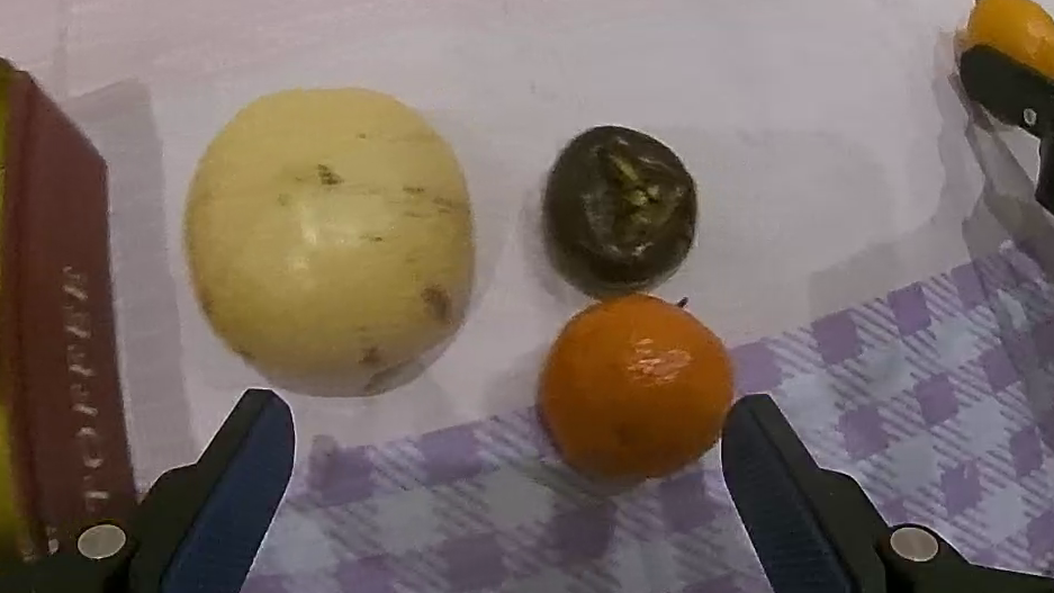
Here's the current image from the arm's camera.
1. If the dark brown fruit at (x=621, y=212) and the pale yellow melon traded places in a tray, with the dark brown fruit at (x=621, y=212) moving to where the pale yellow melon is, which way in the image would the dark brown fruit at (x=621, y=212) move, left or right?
Left
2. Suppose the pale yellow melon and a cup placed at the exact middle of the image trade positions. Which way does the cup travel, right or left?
Left
